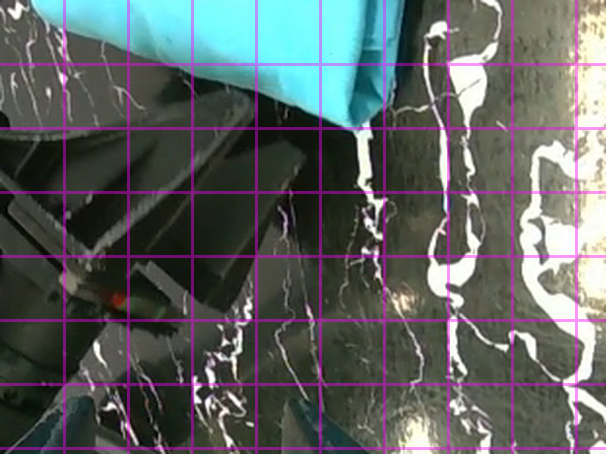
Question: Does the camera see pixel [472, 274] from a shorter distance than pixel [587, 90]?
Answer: No

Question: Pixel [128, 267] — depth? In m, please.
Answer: Pixel [128, 267] has a depth from the camera of 0.27 meters.

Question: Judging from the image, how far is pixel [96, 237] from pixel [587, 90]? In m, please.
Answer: Going straight from pixel [96, 237] to pixel [587, 90] covers 0.17 meters.

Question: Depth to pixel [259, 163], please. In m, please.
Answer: Pixel [259, 163] has a depth from the camera of 0.33 meters.

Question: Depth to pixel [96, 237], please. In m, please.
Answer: Pixel [96, 237] lies at roughly 0.28 meters from the camera.

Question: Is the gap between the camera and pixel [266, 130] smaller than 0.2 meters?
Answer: No

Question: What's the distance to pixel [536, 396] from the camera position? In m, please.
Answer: The depth of pixel [536, 396] is 0.30 meters.

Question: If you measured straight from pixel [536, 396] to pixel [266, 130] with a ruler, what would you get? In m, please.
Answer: A straight line from pixel [536, 396] to pixel [266, 130] would be 0.15 meters long.

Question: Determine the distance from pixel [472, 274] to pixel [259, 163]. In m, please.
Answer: The direct distance between pixel [472, 274] and pixel [259, 163] works out to 0.10 meters.

